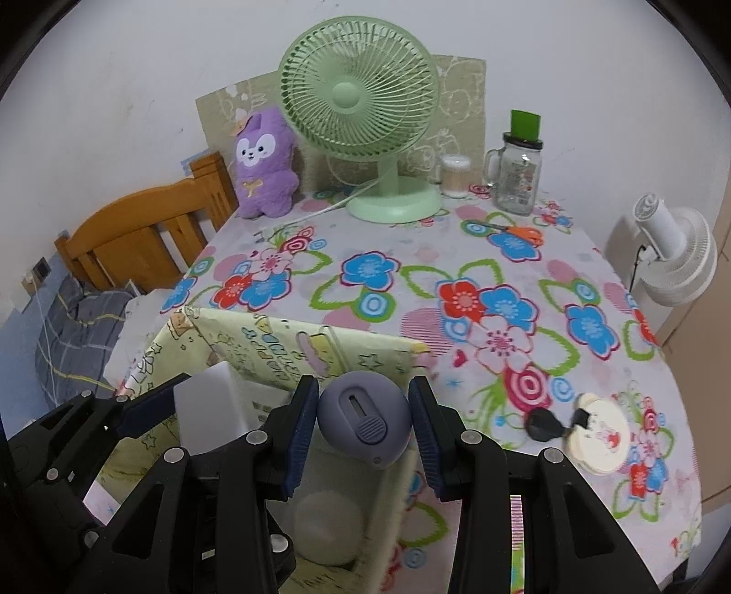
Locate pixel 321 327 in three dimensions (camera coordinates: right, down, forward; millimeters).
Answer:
(-25, 9, 166)

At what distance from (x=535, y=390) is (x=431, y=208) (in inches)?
13.13

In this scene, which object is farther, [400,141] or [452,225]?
[452,225]

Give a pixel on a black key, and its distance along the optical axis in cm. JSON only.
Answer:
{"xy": [543, 425], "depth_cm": 18.7}

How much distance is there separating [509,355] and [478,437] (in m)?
0.199

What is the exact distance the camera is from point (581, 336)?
24.3 centimetres

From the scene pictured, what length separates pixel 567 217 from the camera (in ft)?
1.366

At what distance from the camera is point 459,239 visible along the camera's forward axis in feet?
1.261

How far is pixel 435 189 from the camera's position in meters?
0.468

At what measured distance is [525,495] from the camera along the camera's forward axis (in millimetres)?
63

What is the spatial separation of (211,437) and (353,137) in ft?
1.166

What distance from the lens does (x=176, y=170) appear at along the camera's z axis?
1.709 ft

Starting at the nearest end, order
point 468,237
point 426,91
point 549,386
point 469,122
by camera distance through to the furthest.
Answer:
point 549,386, point 426,91, point 468,237, point 469,122

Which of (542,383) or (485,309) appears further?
(485,309)

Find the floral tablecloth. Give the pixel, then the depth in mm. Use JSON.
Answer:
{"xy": [411, 283], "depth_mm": 326}

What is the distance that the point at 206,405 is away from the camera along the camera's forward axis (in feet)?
0.374

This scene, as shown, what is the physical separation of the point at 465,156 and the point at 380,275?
324 millimetres

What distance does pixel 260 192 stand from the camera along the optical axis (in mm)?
466

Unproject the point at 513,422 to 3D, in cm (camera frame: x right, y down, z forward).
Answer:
(12.7, 9.2, 19.9)
